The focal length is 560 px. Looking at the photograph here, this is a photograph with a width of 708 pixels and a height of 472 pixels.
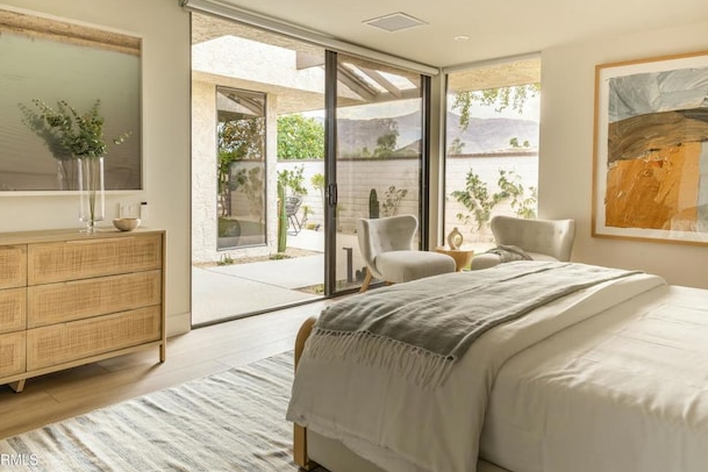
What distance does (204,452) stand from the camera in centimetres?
235

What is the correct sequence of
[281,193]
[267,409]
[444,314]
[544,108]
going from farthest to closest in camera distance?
1. [281,193]
2. [544,108]
3. [267,409]
4. [444,314]

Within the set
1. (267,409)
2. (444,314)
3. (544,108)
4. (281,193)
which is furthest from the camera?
(281,193)

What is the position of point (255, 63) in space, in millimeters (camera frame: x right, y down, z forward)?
(-1190, -2079, 6726)

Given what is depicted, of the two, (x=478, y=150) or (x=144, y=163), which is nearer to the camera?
(x=144, y=163)

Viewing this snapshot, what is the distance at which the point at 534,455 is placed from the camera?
152 cm

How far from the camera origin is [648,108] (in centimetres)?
477

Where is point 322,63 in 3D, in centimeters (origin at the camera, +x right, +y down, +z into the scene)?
(-34, -186, 600)

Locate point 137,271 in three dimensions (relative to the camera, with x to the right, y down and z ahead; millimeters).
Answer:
(-1311, 215, 3399)

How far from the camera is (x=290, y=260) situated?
762cm

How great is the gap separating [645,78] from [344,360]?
13.8 feet

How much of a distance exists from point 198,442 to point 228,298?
3171 millimetres

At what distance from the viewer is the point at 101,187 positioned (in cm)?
343

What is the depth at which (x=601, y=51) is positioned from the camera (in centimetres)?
505

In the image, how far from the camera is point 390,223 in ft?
17.2

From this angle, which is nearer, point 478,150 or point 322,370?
point 322,370

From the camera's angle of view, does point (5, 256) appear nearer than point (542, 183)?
Yes

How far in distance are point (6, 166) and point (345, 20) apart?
2724 mm

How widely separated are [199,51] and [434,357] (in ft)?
18.3

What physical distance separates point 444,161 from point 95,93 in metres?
4.06

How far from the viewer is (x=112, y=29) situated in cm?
357

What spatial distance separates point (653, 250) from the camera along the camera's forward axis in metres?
4.87

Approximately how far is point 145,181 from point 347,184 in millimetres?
2219
